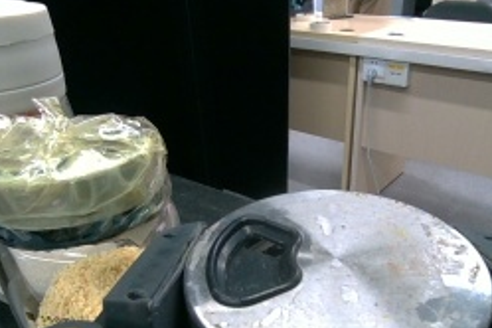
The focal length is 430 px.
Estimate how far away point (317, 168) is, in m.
2.34
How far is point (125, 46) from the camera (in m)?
1.30
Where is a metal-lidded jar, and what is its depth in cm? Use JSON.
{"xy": [340, 287], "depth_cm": 7.7}
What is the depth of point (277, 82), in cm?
133.0
